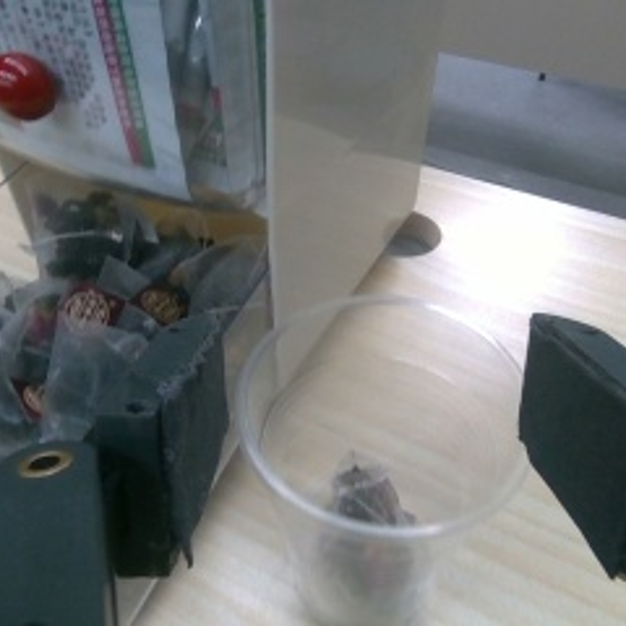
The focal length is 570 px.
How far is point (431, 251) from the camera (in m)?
0.331
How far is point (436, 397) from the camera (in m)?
0.169
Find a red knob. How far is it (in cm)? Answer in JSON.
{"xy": [16, 79], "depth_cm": 14.7}
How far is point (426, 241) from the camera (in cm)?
33.8
